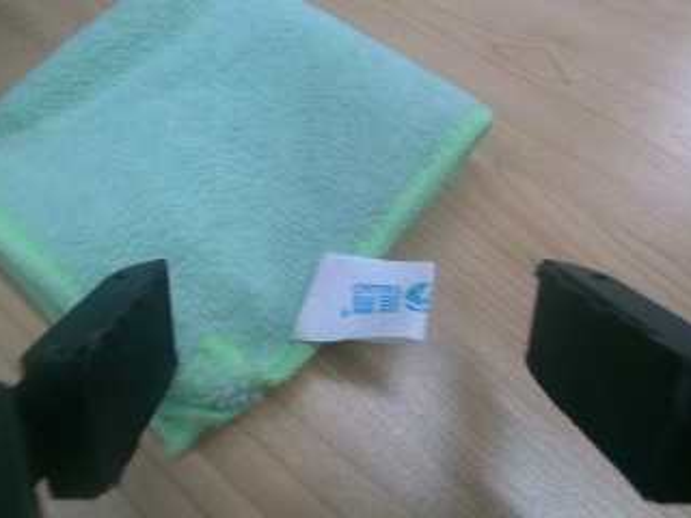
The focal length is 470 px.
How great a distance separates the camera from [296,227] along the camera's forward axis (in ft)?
0.40

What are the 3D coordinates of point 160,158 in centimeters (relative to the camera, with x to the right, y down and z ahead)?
(-5.1, -2.8, 12.7)

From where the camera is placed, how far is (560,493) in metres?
0.11

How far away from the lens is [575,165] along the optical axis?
0.16 m

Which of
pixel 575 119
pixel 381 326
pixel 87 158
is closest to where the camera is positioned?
pixel 381 326

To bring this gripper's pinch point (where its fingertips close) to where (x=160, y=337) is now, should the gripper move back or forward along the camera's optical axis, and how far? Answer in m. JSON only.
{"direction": "back", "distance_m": 0.031}

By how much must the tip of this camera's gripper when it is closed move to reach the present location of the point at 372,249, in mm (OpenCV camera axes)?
(6, -9, 6)

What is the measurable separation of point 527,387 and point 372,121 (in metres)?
0.08

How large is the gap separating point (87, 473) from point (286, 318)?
0.188 ft

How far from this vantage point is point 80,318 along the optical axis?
68mm

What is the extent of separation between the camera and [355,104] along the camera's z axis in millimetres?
133

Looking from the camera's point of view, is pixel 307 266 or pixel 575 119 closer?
pixel 307 266

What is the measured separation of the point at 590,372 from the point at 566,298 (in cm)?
1.3

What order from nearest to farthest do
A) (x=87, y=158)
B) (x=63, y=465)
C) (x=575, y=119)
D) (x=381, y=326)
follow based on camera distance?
(x=63, y=465) → (x=381, y=326) → (x=87, y=158) → (x=575, y=119)

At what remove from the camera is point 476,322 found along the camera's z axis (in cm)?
13.2

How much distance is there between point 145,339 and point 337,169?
7.0 centimetres

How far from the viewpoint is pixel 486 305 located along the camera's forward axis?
0.441 feet

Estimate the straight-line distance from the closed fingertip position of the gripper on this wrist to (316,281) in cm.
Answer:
0.8

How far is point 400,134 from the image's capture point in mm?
130

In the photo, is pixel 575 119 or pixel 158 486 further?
pixel 575 119

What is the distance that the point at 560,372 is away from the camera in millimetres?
88

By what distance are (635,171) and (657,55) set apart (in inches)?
2.38

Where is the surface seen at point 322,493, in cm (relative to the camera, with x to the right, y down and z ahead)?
(-0.5, 5.5, 11.0)

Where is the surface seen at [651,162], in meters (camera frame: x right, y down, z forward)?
(0.100, -0.032, 0.161)

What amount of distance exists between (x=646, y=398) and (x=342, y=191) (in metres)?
0.08

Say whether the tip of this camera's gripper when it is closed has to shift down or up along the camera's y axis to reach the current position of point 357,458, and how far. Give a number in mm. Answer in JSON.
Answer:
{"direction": "down", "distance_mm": 42}

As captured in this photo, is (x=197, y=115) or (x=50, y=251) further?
(x=197, y=115)
